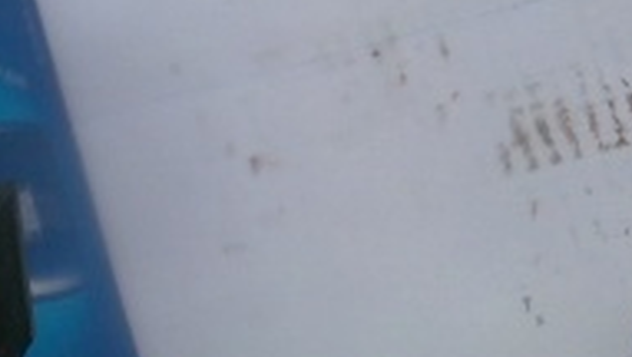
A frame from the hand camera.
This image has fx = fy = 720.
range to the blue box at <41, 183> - 25.9 cm
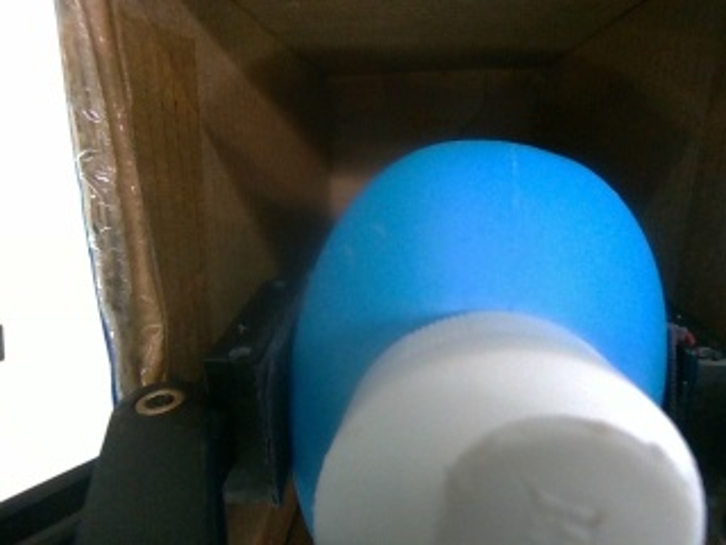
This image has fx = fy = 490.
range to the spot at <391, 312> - 6.9 cm
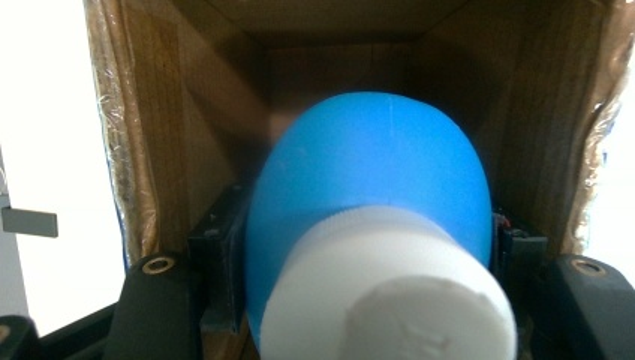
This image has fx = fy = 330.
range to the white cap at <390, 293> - 4.4 cm
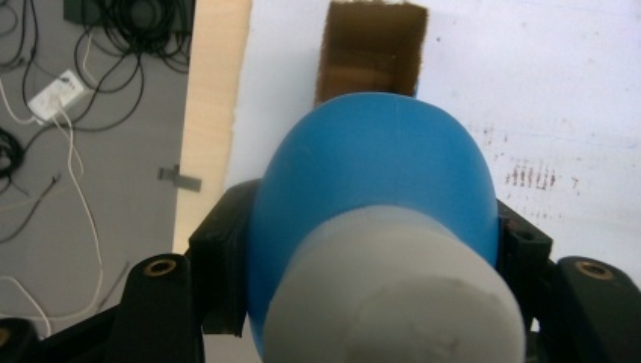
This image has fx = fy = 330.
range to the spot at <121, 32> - 114.4 cm
